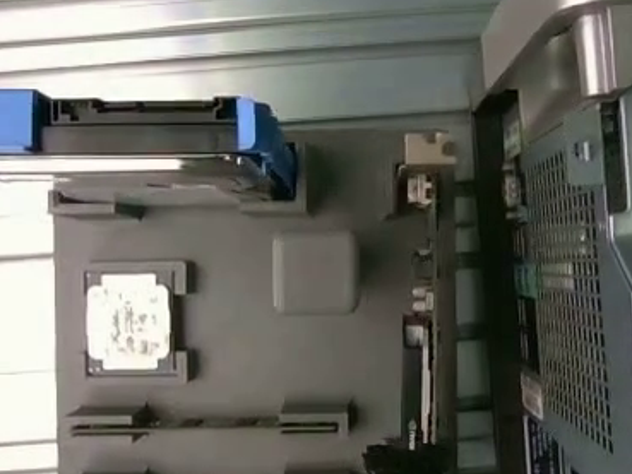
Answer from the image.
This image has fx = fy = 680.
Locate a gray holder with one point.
(247, 355)
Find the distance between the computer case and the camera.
About 0.237 m.
